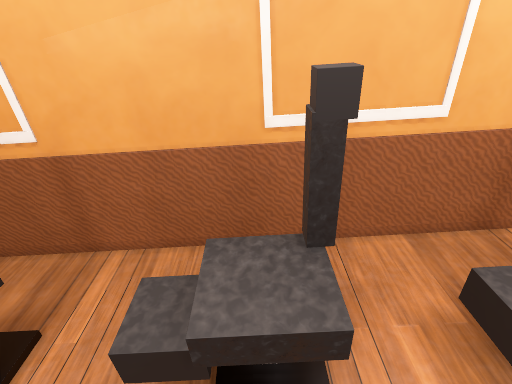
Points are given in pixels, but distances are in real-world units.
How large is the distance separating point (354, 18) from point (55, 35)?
153.8 cm

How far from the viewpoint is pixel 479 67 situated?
5.055 feet

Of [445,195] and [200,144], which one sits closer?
[200,144]

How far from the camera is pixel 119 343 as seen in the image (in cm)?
102.1

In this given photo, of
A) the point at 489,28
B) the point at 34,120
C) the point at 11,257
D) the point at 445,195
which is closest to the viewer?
the point at 489,28

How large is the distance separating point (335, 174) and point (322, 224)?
0.225 m

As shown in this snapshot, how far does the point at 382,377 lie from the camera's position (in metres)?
1.253

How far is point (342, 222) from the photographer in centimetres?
202.9

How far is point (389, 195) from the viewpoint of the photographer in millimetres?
1921

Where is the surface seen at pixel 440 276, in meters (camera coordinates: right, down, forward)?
(1.151, 0.527, 1.729)

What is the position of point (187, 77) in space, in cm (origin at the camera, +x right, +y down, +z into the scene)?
(-38.0, -63.6, 154.0)

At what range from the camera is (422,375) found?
1.251m

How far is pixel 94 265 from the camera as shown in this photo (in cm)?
199.5

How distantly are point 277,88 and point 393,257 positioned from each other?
1357mm

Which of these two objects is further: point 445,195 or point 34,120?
point 445,195

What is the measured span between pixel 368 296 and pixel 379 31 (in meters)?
1.465

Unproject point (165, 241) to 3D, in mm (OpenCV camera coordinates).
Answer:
(-682, 373, 2087)

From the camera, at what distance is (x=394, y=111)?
5.392ft

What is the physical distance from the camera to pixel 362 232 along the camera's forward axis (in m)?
2.078

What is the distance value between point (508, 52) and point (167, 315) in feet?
7.120

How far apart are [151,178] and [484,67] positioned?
2068 mm

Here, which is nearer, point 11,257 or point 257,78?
point 257,78

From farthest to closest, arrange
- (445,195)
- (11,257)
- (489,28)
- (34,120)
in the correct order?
1. (11,257)
2. (445,195)
3. (34,120)
4. (489,28)
